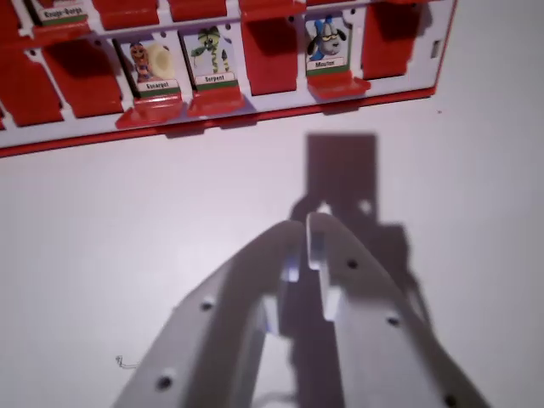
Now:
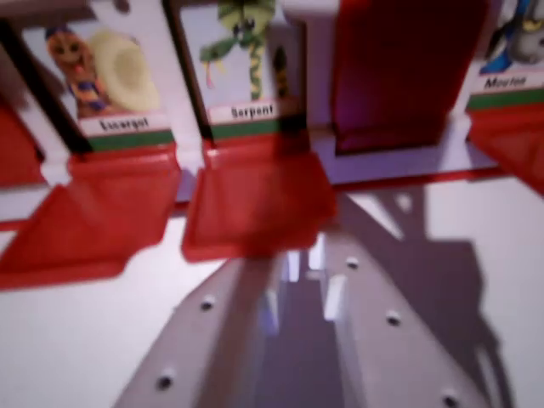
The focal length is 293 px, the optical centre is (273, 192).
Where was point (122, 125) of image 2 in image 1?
[156, 85]
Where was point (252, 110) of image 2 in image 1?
[214, 77]
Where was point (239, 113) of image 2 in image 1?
[208, 79]
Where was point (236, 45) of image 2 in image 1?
[206, 49]
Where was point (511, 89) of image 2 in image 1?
[328, 67]
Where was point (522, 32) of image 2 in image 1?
[323, 41]
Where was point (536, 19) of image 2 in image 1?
[327, 35]
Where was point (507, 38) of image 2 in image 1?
[317, 44]
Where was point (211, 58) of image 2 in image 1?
[195, 54]
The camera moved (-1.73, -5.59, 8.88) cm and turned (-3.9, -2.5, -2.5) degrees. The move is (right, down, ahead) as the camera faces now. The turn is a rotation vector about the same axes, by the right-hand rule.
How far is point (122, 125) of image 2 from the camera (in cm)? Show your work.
Same point in image 1: (156, 85)
Lens distortion: small
Without the rotation = (156, 85) rotated by (3.9, 2.5, 2.5) degrees = (173, 59)
Disparity in y = 59 - 125 = -66 px
Pixels from centre = 59 - 192 = -133 px
Depth = (focal length * move down - pixels from centre * move ahead) / disparity = (293 * (-5.59) - (-133) * 8.88) / (-66) = (-1637.87 - (-1181.04)) / (-66) = -456.83 / (-66) = 6.9 cm
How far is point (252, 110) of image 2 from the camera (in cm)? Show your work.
Same point in image 1: (214, 77)
Lens distortion: small
Without the rotation = (214, 77) rotated by (3.9, 2.5, 2.5) degrees = (231, 52)
Disparity in y = 52 - 110 = -58 px
Pixels from centre = 52 - 192 = -140 px
Depth = (focal length * move down - pixels from centre * move ahead) / disparity = (293 * (-5.59) - (-140) * 8.88) / (-58) = (-1637.87 - (-1243.2)) / (-58) = -394.67 / (-58) = 6.8 cm
